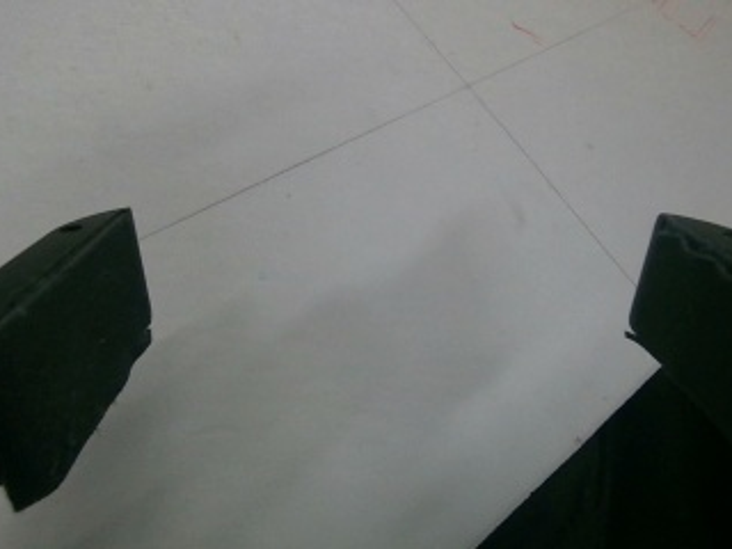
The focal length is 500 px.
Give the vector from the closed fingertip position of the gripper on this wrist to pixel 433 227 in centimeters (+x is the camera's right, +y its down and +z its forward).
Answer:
(1.7, -0.9, 4.0)

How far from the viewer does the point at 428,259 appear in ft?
0.470

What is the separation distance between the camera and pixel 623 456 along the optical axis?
134mm

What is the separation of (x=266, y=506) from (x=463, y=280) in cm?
7.8

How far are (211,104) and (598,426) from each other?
14.3 centimetres

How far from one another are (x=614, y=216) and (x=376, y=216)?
0.270ft

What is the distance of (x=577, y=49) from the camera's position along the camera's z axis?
19.3 cm

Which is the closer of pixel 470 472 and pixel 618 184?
pixel 470 472

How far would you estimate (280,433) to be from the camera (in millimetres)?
116

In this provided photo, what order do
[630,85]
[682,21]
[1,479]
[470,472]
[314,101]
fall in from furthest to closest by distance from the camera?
[682,21], [630,85], [314,101], [470,472], [1,479]

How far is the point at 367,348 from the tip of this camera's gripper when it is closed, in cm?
3.2

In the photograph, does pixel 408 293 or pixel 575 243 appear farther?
pixel 575 243

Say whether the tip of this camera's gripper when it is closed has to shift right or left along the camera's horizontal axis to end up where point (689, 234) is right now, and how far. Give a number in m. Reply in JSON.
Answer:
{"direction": "right", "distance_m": 0.045}

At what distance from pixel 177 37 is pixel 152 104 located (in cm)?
2.7

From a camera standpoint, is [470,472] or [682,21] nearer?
[470,472]

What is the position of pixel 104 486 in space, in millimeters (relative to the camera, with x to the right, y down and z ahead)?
(-56, 45, 104)

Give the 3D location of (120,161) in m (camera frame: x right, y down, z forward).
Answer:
(-0.066, -0.031, 0.132)

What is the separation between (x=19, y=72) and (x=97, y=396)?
0.370 feet

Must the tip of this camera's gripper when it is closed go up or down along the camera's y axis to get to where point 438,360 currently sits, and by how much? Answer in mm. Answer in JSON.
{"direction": "down", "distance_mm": 27}

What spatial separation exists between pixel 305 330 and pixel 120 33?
10.7 cm

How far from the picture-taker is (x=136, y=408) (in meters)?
0.111

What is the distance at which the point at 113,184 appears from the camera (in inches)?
5.10

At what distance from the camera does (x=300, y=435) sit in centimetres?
11.7

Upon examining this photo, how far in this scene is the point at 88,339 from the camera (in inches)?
2.74

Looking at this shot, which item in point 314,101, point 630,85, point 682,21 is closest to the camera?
point 314,101

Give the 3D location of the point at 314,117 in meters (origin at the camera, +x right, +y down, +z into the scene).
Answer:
(-0.016, -0.048, 0.153)

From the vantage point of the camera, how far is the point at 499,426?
130 millimetres
